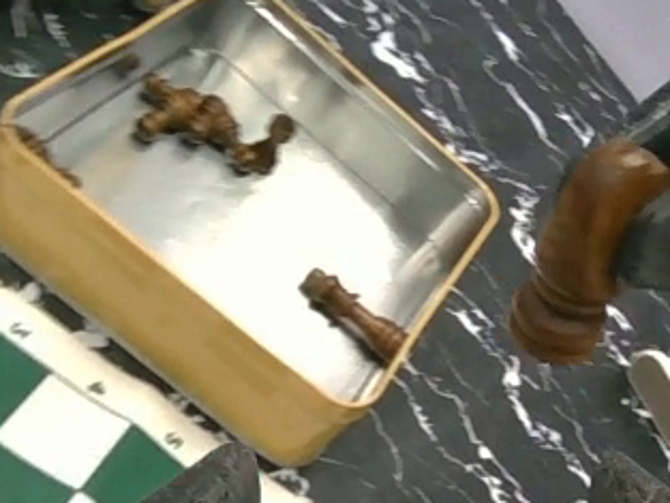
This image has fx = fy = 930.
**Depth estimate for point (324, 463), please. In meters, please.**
0.410 m

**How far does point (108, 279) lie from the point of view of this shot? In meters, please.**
0.376 m

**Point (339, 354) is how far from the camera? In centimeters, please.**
44.7 cm

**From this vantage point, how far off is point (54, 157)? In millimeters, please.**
430 mm

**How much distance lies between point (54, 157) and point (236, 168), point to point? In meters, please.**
0.090 m

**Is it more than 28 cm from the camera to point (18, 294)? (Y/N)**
Y

